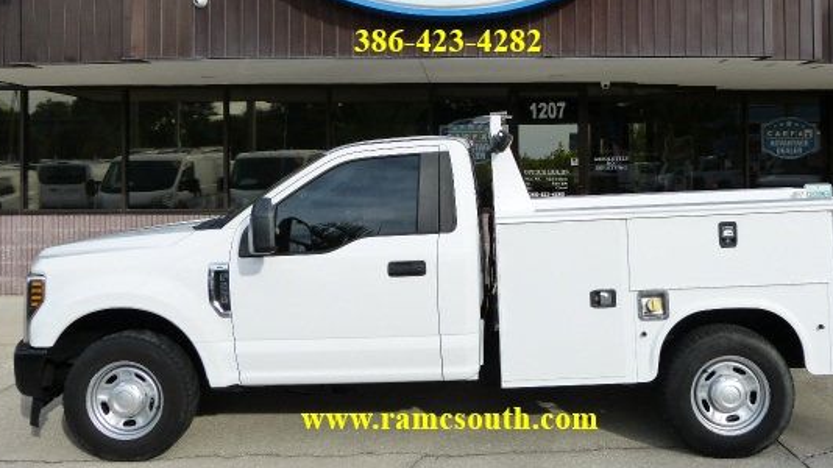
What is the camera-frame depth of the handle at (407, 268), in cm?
474.5
